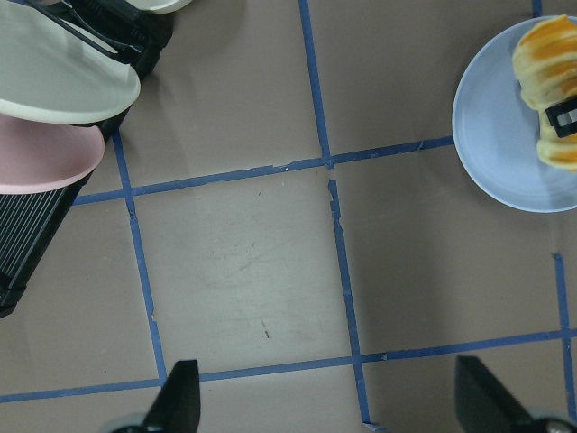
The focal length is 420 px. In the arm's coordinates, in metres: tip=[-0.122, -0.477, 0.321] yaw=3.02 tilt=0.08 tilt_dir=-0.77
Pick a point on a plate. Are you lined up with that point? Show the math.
Plate: at (496, 126)
Spot straight below the gripper: (322, 249)
Gap right in the picture ≈ 0.191 m
Gap up in the picture ≈ 0.133 m
Picture right, in the arm's axes = (cos(yaw), sin(yaw)) = (cos(3.02), sin(3.02)) = (-0.993, 0.121)
Picture up, in the arm's axes = (-sin(yaw), cos(yaw)) = (-0.121, -0.993)
Move = gap right × picture right + gap up × picture up = 0.191 × (-0.993, 0.121) + 0.133 × (-0.121, -0.993) = (-0.206, -0.109) m
New position = tip + move = (-0.122, -0.477) + (-0.206, -0.109) = (-0.328, -0.586) m
Distance to move = √((-0.206)² + (-0.109)²) = 0.233 m
Lined up (within 0.02 m)? 0.233 ≥ 0.02, so no
